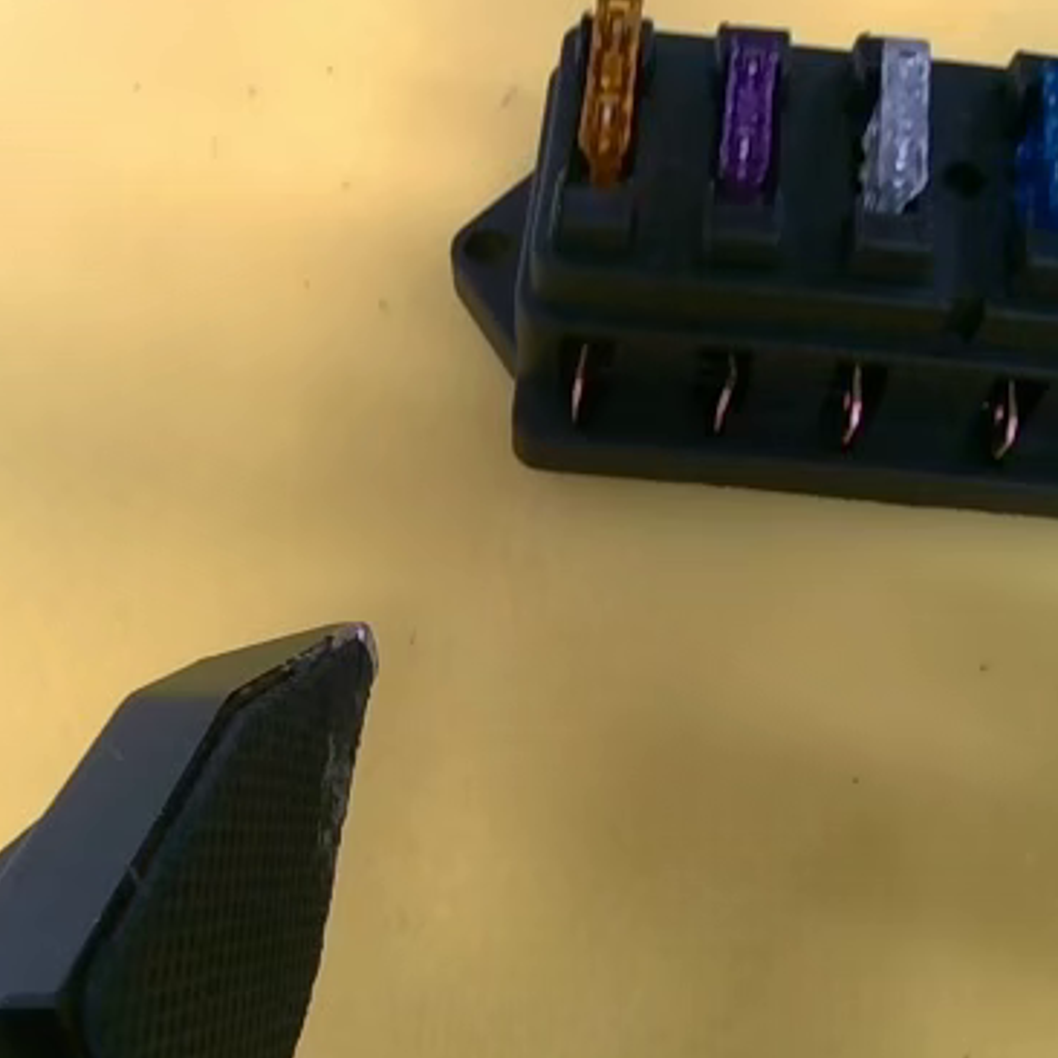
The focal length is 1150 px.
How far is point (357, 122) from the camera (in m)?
0.15
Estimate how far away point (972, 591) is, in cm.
13.1
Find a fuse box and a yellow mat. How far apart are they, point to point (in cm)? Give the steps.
Fuse box: pixel (929, 316), depth ≈ 11.4 cm
Yellow mat: pixel (79, 229), depth ≈ 14.5 cm
Offset across the image ≈ 10.2 cm
Depth offset = 14.5 − 11.4 = 3.1 cm
Straight-line distance = √(offset across the image² + depth offset²) = √(10.2² + 3.1²) = 10.7 cm
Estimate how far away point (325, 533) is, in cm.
12.9
